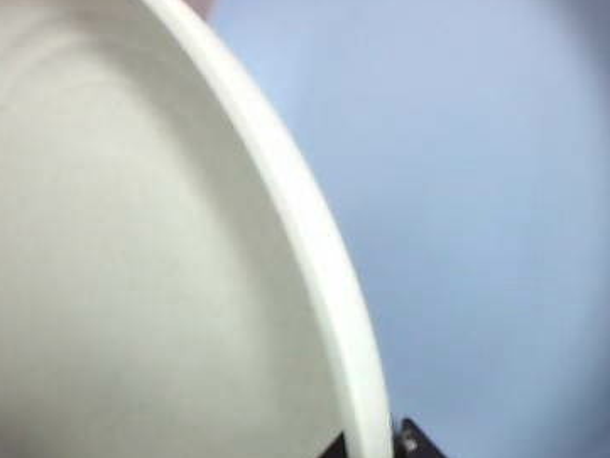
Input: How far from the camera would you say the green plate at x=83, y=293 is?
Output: 18.3 cm.
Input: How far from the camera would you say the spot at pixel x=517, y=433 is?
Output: 22.4 cm.
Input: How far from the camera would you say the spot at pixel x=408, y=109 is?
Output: 25.0 cm.
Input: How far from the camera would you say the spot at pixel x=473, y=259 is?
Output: 23.7 cm.
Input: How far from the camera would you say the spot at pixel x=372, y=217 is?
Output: 26.4 cm.
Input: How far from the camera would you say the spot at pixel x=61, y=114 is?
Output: 17.5 cm.
